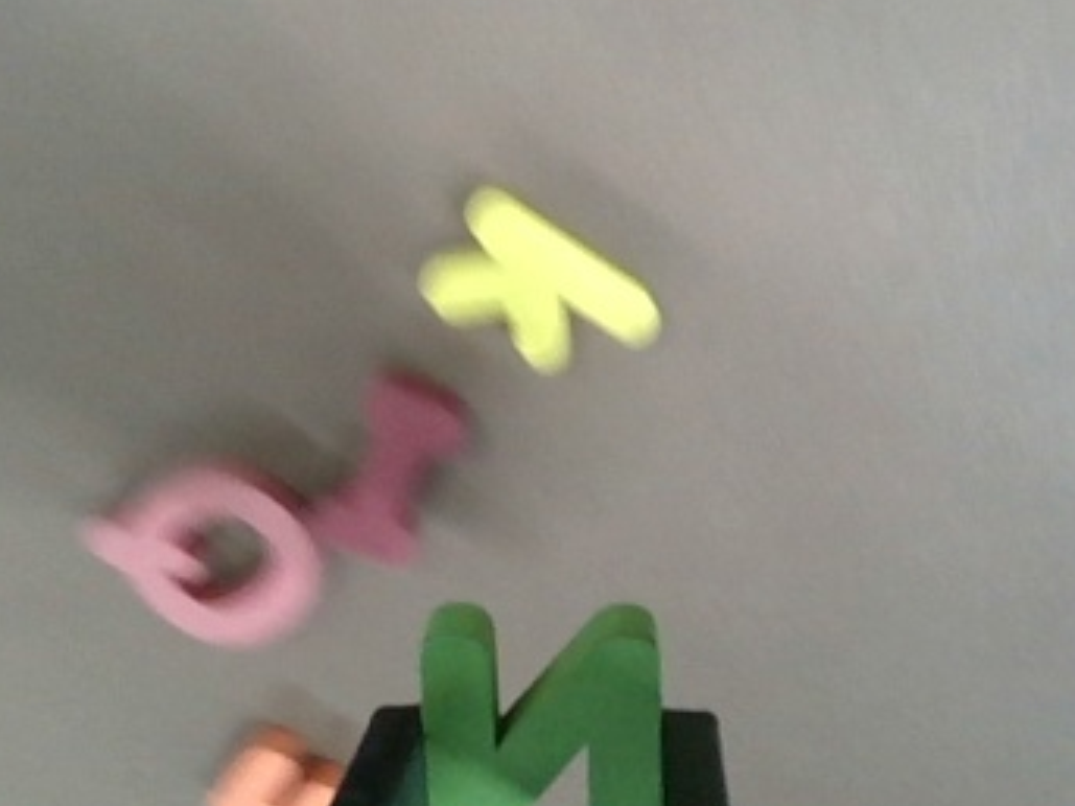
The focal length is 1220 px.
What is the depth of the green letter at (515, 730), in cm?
14.5
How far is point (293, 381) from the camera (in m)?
0.210
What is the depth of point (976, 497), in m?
0.221
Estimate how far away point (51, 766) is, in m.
0.235
